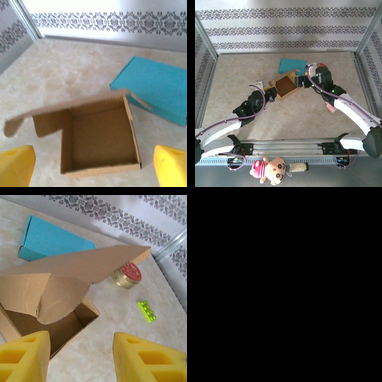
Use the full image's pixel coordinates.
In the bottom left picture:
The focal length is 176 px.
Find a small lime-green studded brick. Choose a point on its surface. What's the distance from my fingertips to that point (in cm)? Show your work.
Where the fingertips would meet: at (81, 340), depth: about 9.4 cm
Small lime-green studded brick: at (147, 311), depth: about 49.8 cm
Ahead = object depth - fingertip depth = 49.8 - 9.4 = 40.4 cm
Right of the fingertips: about 19.0 cm
Down from the fingertips: about 6.5 cm
Total distance = sqrt(ahead^2 + right^2 + down^2) = sqrt(40.4^2 + 19.0^2 + 6.5^2) = 45.1 cm
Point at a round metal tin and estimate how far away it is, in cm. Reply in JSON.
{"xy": [127, 275], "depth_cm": 50.1}
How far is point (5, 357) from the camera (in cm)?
7.2
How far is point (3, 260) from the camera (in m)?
0.356
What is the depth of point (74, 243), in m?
0.472
